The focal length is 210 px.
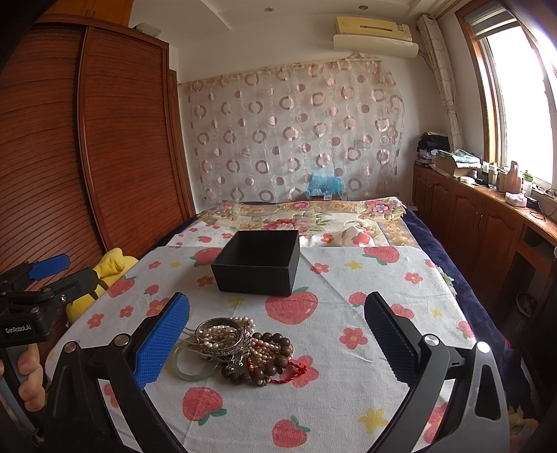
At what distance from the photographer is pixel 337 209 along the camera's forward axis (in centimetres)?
139.1

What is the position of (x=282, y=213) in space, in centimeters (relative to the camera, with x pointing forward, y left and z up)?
(145.2, -3.1, 14.3)

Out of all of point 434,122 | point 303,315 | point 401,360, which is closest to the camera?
point 401,360

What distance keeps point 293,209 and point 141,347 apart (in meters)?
1.454

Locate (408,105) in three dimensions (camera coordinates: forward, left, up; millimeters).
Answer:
(1587, -1340, 1324)

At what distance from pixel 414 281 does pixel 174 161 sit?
1.479m

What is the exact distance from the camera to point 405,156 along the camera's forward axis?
1829 mm

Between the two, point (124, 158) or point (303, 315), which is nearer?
point (303, 315)

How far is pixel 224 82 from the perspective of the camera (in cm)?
180.1

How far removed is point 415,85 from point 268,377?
101.07 inches

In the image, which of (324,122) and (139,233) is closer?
(139,233)

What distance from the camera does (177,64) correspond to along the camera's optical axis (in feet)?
5.647

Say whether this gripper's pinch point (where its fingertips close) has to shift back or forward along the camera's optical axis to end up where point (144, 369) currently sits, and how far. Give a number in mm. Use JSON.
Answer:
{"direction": "back", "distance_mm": 72}

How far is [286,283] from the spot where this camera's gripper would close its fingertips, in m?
0.191

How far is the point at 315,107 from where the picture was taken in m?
1.814

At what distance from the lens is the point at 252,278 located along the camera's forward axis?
0.325 m

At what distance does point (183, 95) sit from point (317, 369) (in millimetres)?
2661

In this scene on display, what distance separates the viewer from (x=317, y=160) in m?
2.068

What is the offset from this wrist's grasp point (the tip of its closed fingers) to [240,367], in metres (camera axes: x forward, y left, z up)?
(0.080, 0.044, -0.114)

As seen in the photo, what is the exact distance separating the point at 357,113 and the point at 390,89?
481mm

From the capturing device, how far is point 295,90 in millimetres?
1763

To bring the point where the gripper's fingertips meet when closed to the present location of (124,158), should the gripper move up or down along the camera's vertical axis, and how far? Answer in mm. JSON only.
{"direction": "up", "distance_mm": 434}

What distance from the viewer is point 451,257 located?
1257mm

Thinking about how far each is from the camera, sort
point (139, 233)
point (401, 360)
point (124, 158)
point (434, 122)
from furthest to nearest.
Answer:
point (434, 122) → point (139, 233) → point (124, 158) → point (401, 360)

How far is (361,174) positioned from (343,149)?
1.034 ft

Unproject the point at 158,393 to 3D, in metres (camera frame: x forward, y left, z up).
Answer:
(0.175, 0.143, -0.192)

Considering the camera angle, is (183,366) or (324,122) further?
(324,122)
